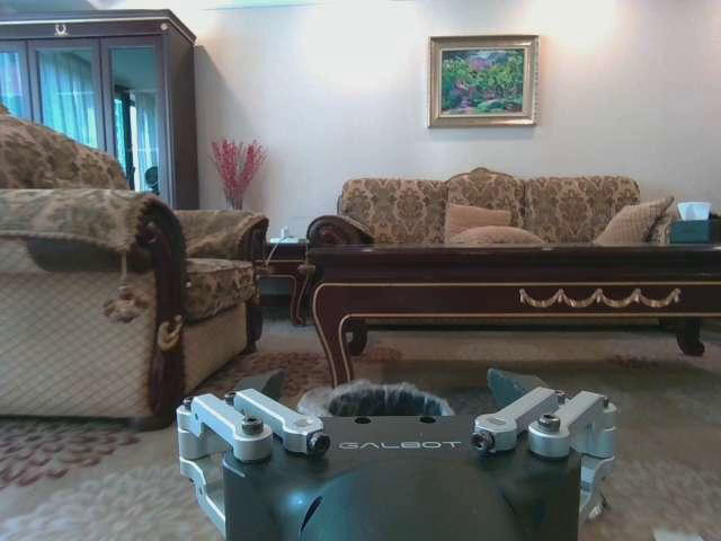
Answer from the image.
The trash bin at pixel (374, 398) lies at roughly 0.84 meters from the camera.
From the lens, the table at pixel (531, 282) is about 1.30 meters away.
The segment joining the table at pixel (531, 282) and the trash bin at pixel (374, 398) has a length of 0.70 meters.
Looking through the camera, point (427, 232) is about 3.15 meters away.
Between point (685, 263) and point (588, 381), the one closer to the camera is point (685, 263).
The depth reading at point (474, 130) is 3.44 meters.
